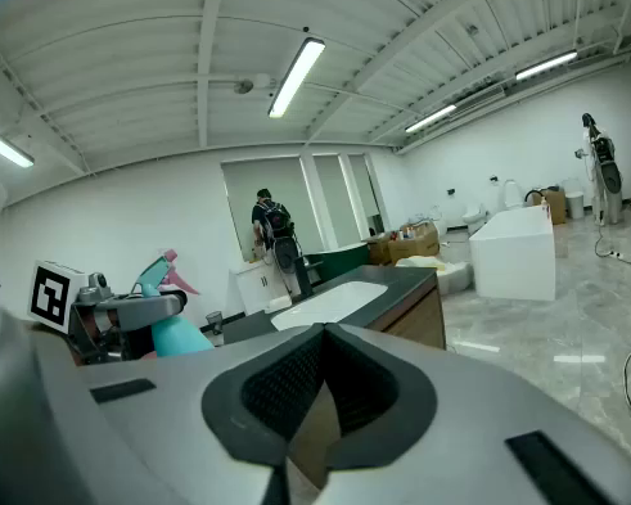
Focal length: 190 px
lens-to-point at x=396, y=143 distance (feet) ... 15
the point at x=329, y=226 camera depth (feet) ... 13
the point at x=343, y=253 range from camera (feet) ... 10
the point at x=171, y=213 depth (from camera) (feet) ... 8
